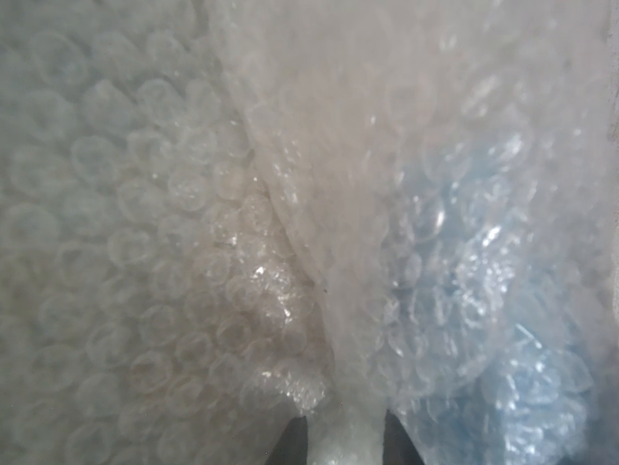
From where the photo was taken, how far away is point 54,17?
7.5 cm

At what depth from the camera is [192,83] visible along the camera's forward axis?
84 millimetres

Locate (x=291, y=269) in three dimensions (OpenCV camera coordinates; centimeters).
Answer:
(-0.5, 1.1, 9.3)

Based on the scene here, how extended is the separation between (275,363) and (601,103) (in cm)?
22.3

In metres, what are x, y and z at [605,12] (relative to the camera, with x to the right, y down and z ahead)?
(0.179, -0.125, 0.167)

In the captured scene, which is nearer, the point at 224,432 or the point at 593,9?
the point at 224,432

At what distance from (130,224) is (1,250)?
23mm

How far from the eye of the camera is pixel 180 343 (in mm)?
83

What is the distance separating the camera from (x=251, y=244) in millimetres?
89

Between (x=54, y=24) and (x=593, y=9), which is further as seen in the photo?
(x=593, y=9)

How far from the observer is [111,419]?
77 millimetres

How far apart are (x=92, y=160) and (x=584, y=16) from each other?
238 millimetres

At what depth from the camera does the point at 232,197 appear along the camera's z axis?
0.287 ft

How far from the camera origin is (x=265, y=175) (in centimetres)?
9.1

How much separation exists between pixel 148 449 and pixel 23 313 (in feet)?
0.133

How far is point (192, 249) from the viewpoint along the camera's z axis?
84 mm

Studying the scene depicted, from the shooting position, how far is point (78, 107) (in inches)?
2.99

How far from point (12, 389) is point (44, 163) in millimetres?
45

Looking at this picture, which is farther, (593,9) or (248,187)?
(593,9)

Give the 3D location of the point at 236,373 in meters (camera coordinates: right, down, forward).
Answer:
(-0.020, 0.037, 0.087)
